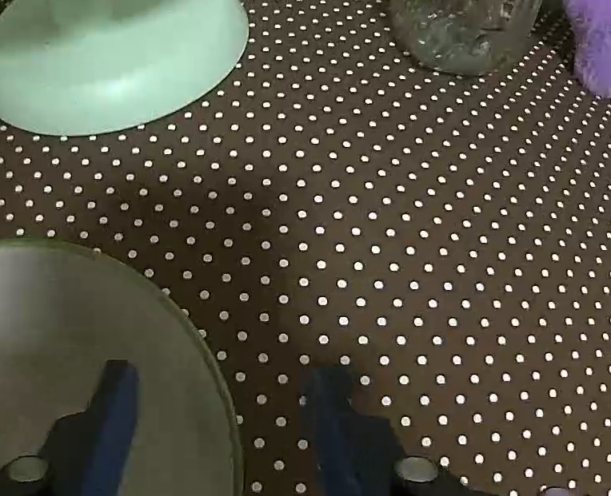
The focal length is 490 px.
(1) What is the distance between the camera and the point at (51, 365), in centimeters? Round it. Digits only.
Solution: 13
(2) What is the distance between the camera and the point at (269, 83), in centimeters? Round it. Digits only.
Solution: 26
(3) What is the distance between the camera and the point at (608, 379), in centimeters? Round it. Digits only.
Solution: 20
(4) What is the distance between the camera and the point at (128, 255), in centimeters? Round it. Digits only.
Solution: 20
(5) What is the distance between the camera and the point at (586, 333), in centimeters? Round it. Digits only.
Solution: 21
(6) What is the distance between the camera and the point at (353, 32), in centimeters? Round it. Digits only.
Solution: 30
